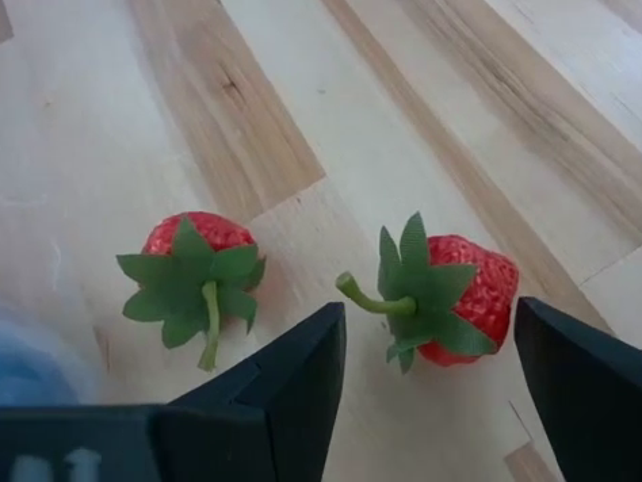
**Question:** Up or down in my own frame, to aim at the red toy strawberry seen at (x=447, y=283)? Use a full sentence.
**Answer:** For the fingers to point right at the red toy strawberry seen at (x=447, y=283), the wrist-cam view says move up.

